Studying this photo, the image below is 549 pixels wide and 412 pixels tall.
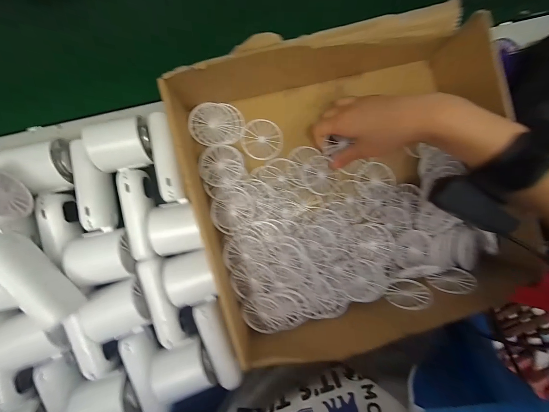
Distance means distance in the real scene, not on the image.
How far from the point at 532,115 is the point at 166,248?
476 millimetres

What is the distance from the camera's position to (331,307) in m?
0.285

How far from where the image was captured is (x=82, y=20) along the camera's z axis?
2.071 ft

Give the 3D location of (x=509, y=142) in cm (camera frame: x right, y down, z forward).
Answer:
(18.8, -5.1, 19.1)

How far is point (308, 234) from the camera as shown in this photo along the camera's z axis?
0.969 ft

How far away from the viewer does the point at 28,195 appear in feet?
0.784

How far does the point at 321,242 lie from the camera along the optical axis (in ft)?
0.968

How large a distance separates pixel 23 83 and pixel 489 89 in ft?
2.844

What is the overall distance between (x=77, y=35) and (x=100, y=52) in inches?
2.20

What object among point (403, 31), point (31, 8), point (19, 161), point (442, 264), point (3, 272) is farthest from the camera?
point (31, 8)

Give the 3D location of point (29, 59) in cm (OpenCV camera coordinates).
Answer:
(-56.3, -33.6, 54.8)

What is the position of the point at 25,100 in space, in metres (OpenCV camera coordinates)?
(-0.571, -0.242, 0.548)

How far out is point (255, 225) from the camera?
0.969ft

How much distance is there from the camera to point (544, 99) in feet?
0.970

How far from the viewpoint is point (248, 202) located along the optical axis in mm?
286

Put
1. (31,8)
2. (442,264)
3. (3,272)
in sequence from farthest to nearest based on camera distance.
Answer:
(31,8) > (442,264) > (3,272)

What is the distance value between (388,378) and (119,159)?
1.314 ft

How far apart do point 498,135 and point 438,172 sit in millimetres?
111

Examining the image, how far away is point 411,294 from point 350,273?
0.081 metres

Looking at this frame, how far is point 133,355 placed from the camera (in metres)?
0.251

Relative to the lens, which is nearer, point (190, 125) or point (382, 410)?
point (382, 410)

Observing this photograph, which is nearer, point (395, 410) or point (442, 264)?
point (395, 410)

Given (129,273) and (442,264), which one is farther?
(442,264)
